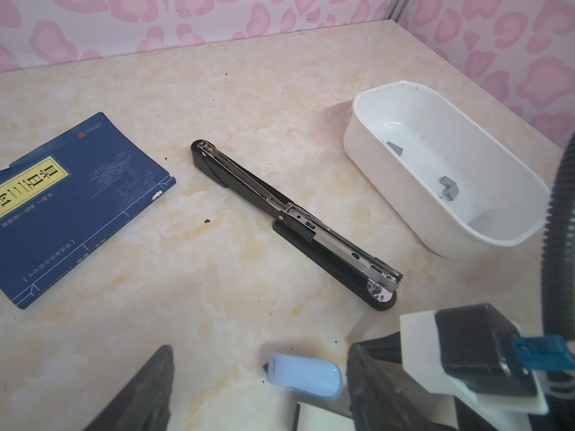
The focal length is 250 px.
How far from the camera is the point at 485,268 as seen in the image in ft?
1.131

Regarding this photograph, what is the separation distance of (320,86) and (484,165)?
28.0 cm

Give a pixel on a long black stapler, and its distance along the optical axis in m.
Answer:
[293, 221], 0.283 m

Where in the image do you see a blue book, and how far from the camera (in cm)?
(52, 209), 23.5 cm

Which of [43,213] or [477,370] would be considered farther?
[43,213]

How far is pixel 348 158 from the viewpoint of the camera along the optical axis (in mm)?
393

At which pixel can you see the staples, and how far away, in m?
(448, 188), 0.392 m

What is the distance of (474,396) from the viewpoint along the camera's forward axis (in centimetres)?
13.5

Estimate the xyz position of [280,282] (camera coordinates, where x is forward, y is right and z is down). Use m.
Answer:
(0.271, -0.010, 0.067)

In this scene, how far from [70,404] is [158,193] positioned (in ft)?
0.637

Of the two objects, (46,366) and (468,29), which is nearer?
(46,366)

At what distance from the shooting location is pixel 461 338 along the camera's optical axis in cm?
13.0

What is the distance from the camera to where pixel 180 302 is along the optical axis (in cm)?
23.6

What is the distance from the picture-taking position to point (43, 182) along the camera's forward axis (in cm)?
24.3

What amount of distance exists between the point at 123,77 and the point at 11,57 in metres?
0.173

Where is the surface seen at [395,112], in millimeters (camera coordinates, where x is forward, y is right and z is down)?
(435, 174, -158)

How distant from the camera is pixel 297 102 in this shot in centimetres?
43.6

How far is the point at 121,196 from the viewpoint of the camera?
263mm

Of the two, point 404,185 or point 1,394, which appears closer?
point 1,394

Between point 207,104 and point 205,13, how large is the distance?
214 mm
